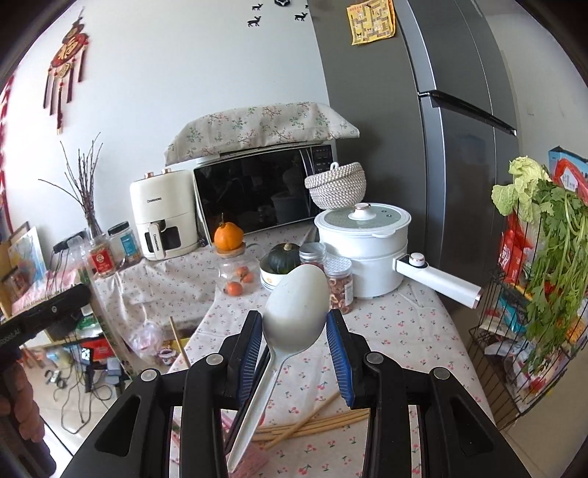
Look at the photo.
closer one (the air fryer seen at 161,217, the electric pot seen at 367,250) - the electric pot
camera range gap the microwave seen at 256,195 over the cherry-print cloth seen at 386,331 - 253 millimeters
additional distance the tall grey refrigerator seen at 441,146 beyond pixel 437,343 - 104 millimeters
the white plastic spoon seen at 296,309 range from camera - 116 millimeters
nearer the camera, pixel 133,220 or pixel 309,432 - pixel 309,432
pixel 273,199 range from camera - 694 millimeters
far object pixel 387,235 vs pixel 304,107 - pixel 304,107
